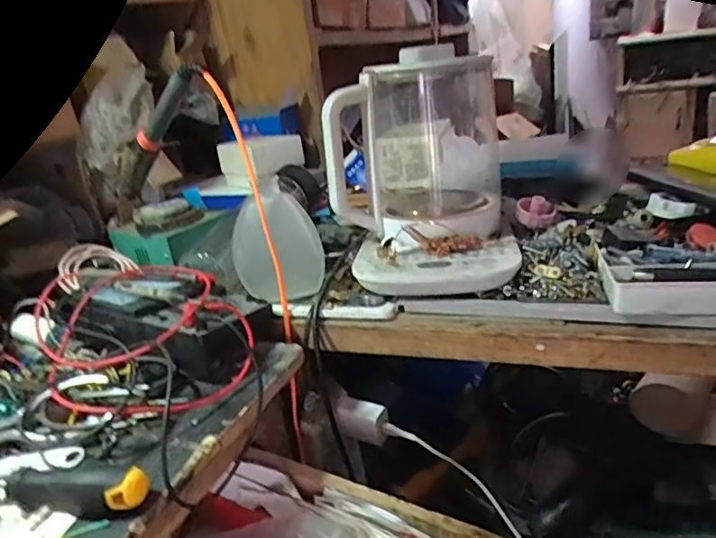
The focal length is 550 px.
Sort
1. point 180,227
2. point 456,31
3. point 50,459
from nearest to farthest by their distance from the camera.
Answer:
point 50,459, point 180,227, point 456,31

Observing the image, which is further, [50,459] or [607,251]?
[607,251]

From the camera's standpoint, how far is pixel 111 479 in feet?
1.18

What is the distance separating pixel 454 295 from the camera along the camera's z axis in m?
0.52

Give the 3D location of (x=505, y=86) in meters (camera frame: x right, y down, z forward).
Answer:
(0.484, -0.599, 1.802)

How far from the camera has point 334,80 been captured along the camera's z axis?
1.17 meters

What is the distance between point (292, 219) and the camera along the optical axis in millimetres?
570

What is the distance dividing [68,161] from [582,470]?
0.80 meters

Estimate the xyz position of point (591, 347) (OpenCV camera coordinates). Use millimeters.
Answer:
(193, 65, 455)

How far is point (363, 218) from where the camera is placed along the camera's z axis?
1.942 ft

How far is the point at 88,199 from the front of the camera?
73.6 centimetres

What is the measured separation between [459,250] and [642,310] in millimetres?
174

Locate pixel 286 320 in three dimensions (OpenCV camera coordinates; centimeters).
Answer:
(-7.3, 5.2, 56.1)

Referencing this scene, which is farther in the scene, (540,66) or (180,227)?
(540,66)

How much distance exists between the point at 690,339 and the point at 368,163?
34.8 cm

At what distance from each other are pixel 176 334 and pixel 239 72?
2.396 feet

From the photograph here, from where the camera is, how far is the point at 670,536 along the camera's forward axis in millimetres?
619

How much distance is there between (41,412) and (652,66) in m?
2.52

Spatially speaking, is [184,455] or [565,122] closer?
[184,455]

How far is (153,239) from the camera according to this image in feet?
2.10

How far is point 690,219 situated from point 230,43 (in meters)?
0.84

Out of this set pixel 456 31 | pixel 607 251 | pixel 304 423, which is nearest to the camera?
pixel 607 251

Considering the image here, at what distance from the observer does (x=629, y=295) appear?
0.44 m
